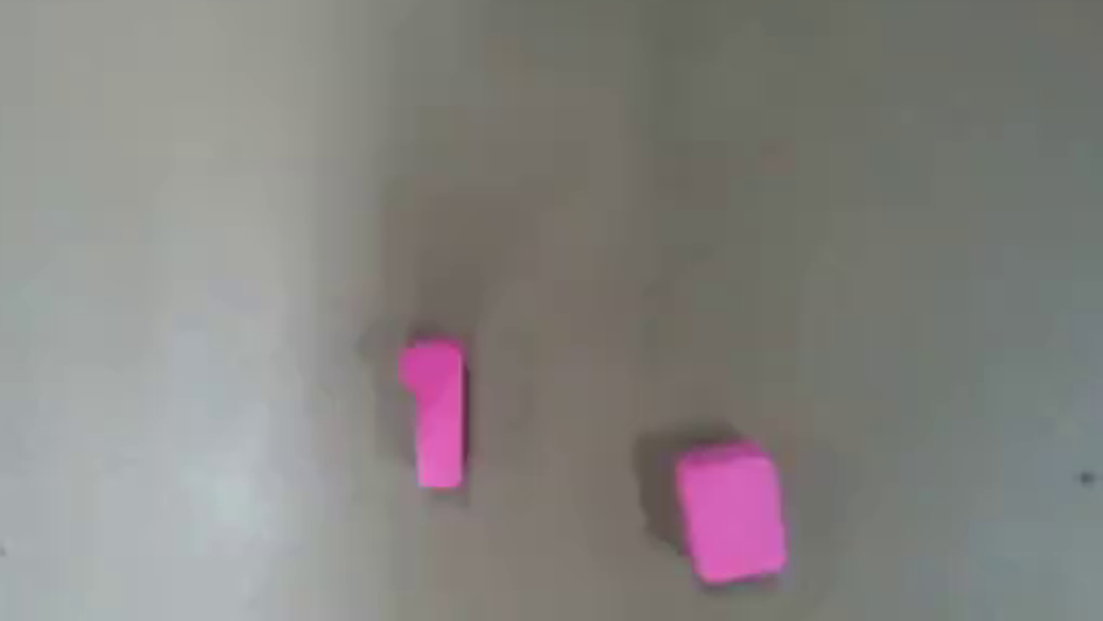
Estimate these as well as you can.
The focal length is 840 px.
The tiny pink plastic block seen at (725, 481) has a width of 0.9 inches.
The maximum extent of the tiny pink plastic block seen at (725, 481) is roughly 1.4 inches.
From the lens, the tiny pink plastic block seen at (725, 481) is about 8.4 inches away.
